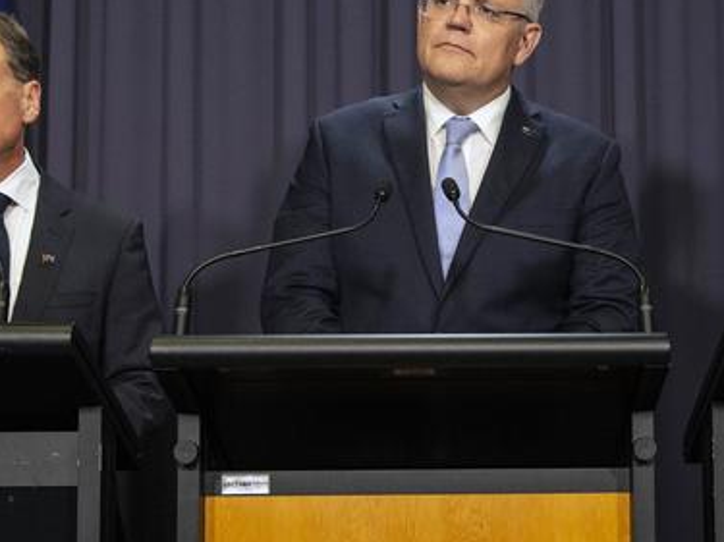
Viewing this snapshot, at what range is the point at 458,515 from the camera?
2.34 metres

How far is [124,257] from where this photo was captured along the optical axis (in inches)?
136

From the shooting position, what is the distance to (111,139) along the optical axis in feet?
13.7

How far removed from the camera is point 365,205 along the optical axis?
328 centimetres

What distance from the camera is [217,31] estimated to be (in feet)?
13.9

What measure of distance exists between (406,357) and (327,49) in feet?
6.90

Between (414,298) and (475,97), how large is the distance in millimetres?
464

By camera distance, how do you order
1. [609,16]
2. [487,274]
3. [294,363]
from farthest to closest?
1. [609,16]
2. [487,274]
3. [294,363]

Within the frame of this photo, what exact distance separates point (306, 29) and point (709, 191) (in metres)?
0.98

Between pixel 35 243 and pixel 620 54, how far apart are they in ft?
4.80

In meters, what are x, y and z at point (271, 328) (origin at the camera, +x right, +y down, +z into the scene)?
(-0.15, 0.10, 3.11)

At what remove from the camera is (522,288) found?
10.5 ft

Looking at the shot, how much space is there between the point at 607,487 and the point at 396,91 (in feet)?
6.41

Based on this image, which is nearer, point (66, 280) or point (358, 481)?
point (358, 481)

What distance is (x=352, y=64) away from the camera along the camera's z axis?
4.21 meters

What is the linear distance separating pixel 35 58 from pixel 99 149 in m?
0.60

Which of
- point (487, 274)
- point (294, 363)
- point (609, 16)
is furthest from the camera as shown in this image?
point (609, 16)

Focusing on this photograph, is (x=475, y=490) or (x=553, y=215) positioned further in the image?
(x=553, y=215)

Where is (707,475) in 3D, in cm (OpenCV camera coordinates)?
(44, 26, 234)

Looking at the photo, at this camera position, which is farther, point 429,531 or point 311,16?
point 311,16

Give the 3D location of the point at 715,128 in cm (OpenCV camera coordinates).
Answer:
(79, -32, 415)

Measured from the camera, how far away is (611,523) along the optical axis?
2.33 metres

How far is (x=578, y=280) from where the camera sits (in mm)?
3202
